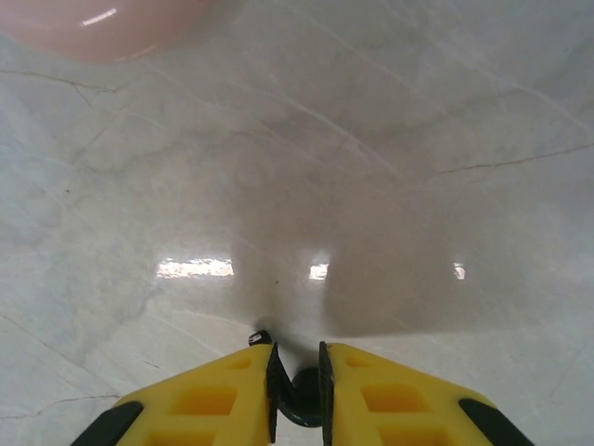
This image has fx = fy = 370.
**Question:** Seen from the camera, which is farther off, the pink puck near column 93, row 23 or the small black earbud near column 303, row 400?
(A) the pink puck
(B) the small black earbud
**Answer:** (B) the small black earbud

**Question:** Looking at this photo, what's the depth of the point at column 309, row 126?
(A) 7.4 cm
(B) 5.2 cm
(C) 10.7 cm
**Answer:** (A) 7.4 cm

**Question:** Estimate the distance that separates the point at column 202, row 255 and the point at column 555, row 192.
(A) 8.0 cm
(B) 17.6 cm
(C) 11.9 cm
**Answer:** (A) 8.0 cm

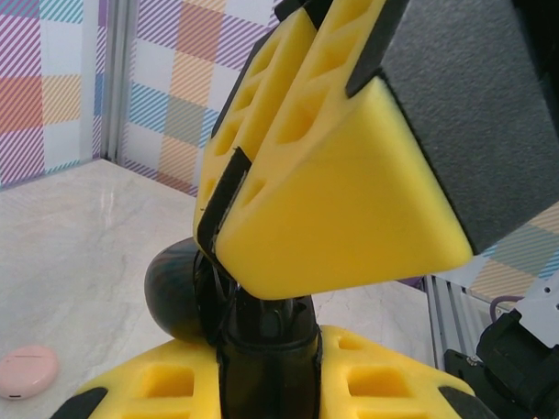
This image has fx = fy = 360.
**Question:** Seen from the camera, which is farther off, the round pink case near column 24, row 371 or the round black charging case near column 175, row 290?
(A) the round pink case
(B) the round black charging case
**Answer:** (A) the round pink case

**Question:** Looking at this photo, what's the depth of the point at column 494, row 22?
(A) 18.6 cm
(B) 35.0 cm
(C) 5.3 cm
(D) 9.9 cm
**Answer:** (C) 5.3 cm

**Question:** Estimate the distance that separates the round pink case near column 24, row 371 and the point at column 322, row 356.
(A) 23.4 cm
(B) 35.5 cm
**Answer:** (B) 35.5 cm

